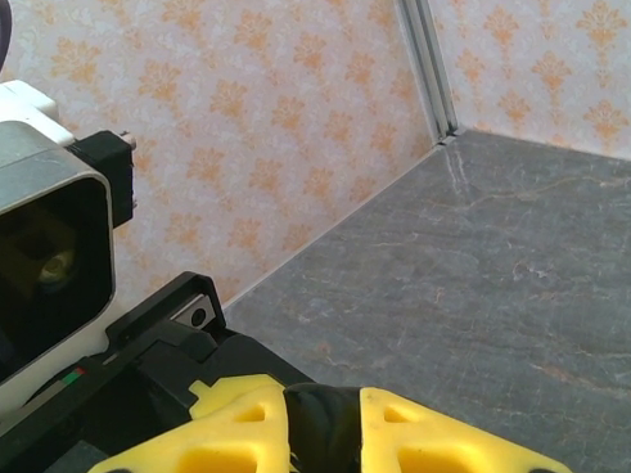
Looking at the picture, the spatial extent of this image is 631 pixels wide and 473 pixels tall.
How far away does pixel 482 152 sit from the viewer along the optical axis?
0.75 m

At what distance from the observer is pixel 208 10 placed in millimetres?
633

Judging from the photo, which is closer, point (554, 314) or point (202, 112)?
point (554, 314)

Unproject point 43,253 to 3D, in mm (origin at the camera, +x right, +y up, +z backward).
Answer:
(-49, -3, -92)

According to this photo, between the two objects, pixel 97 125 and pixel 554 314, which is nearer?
pixel 554 314

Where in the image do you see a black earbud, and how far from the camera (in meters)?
(324, 417), 0.086 meters

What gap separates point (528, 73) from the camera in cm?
69.1

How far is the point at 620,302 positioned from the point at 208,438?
19.26 inches

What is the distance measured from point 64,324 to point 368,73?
748 millimetres

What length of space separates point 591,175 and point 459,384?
33.8 cm

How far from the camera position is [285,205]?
78.5 centimetres

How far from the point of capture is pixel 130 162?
0.382 feet

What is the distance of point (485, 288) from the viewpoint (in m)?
0.54

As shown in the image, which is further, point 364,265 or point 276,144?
point 276,144

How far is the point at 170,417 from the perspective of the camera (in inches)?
5.04

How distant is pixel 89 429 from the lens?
12.1cm

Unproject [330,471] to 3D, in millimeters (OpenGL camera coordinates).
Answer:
(3, -38, -82)

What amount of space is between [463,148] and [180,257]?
1.508 ft
